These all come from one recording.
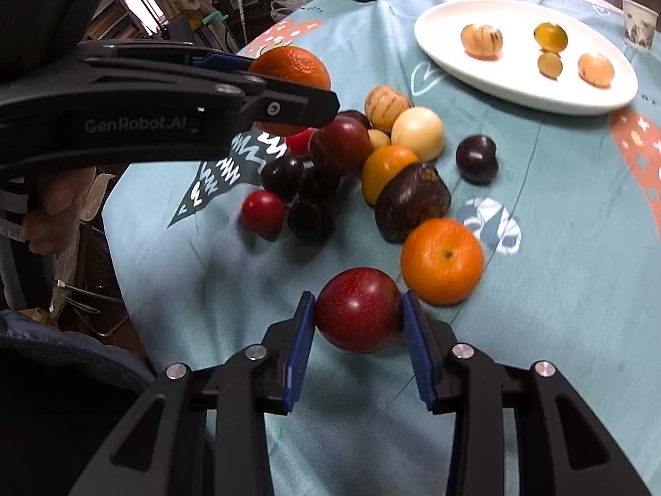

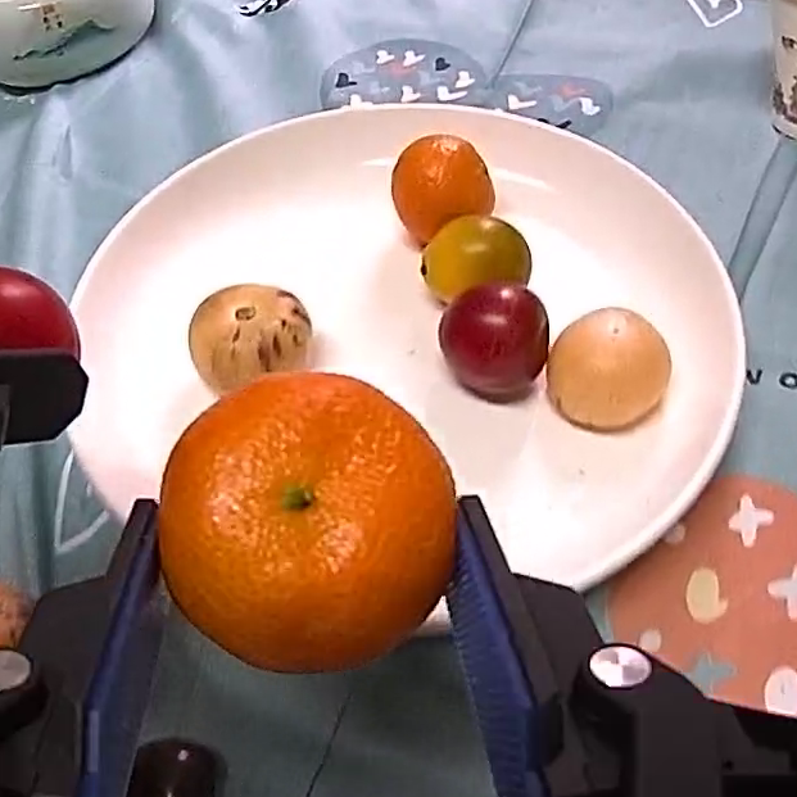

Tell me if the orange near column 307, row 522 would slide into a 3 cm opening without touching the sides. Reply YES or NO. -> NO
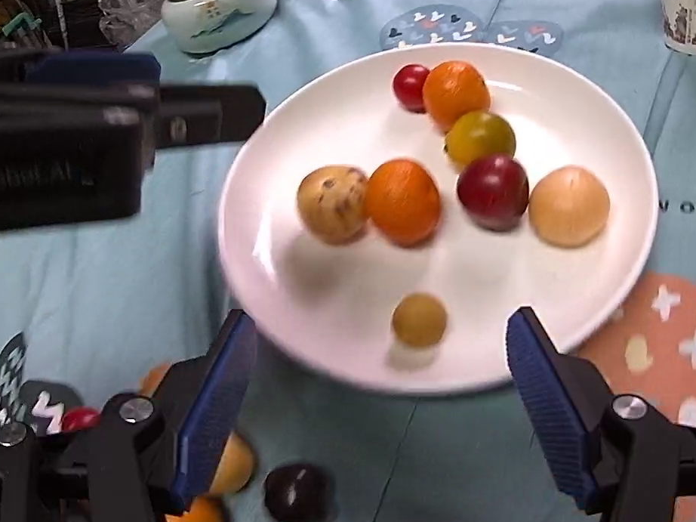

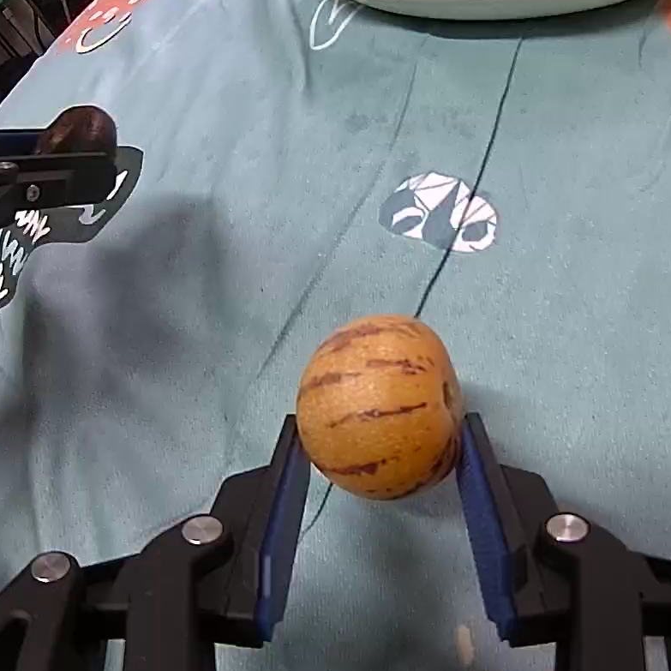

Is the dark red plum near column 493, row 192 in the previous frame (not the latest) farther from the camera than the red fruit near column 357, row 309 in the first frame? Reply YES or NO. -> YES
